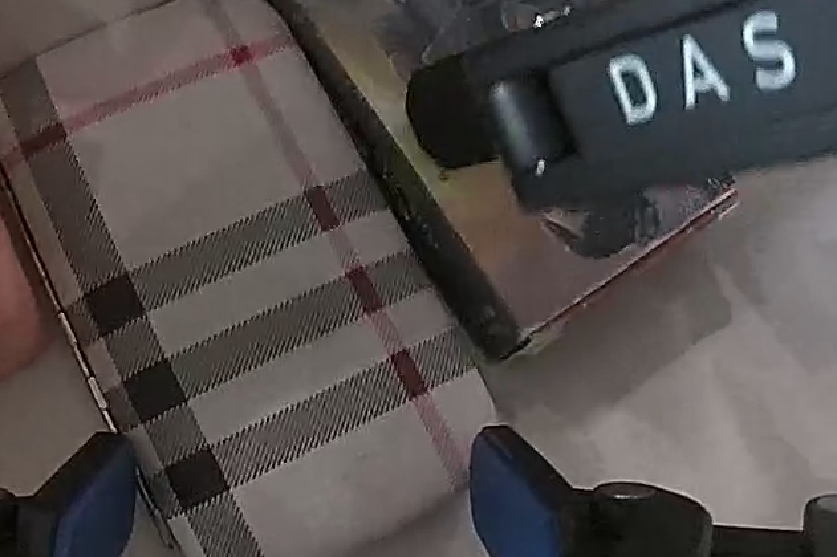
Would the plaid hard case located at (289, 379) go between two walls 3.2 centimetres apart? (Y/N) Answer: N
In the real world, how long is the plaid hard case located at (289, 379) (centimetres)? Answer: 11 centimetres
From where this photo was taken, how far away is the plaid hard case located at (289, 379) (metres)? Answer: 0.17 metres
